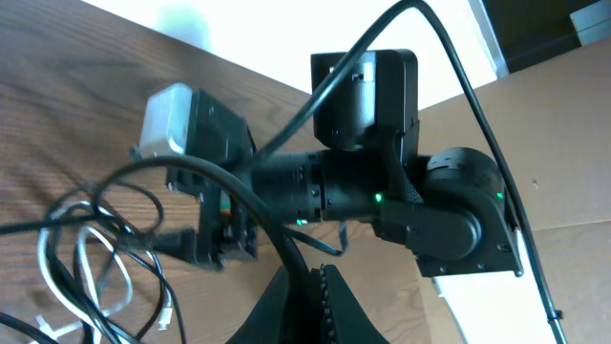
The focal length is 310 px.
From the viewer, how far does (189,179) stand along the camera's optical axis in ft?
0.551

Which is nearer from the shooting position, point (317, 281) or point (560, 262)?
point (317, 281)

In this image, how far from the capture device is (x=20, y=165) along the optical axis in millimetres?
297

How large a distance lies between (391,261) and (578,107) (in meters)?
0.595

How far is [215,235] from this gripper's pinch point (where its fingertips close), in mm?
121

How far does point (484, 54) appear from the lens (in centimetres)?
73.5

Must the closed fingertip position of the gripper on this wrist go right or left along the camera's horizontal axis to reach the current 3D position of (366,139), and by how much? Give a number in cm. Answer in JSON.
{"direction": "right", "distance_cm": 3.9}

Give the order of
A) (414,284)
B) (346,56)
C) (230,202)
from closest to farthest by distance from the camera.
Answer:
(346,56) < (230,202) < (414,284)

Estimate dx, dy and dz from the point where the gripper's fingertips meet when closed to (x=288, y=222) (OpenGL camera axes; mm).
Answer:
(-13, -3, -136)

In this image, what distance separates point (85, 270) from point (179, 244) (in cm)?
19.4

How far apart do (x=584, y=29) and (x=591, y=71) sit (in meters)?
0.101

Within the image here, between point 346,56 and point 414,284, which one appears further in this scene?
point 414,284

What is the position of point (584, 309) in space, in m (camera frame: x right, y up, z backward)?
(0.638, -0.315, -0.709)

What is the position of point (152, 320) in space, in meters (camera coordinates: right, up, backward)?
(-0.178, -0.170, -0.352)

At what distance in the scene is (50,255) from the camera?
11.62 inches

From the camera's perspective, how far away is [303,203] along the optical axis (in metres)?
0.220

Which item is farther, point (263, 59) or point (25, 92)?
point (263, 59)

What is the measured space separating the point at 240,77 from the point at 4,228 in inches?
15.68

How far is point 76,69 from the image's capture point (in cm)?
35.7

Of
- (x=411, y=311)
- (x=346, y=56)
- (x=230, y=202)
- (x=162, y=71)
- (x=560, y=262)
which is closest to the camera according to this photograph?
(x=346, y=56)

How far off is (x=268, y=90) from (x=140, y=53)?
25.1cm

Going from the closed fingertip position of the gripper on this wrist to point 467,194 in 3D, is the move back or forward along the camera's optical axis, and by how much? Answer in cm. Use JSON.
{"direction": "forward", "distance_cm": 7.9}

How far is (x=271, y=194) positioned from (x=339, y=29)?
41.3 centimetres

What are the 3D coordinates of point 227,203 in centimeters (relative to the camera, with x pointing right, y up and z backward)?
(-5.3, -2.0, -20.7)

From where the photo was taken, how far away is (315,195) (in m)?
0.220

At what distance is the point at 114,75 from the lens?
0.390 metres

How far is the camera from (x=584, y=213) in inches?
28.44
